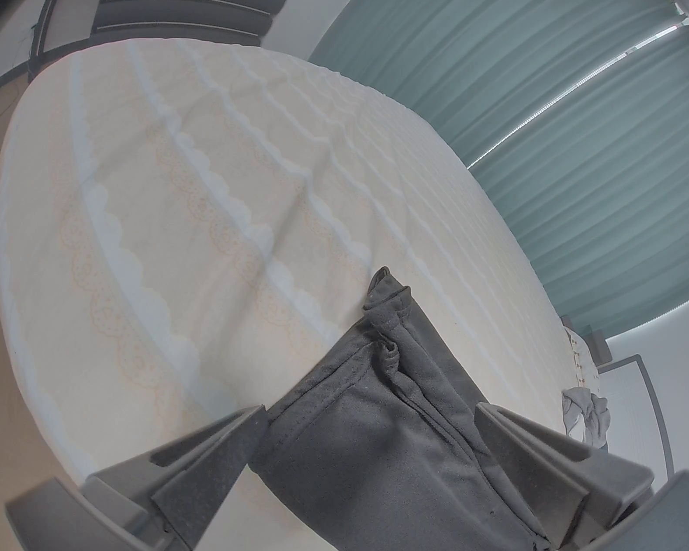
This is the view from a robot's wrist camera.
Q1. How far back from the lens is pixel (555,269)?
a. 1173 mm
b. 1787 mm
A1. a

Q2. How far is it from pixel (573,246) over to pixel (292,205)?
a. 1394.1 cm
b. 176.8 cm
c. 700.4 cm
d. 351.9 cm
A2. b

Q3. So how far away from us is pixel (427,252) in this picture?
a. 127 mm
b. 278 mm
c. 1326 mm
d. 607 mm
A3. b

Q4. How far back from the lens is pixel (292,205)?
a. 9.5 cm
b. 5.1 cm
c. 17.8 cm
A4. c

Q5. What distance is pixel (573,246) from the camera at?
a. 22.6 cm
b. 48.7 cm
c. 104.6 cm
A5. c

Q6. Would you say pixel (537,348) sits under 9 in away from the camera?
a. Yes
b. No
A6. b

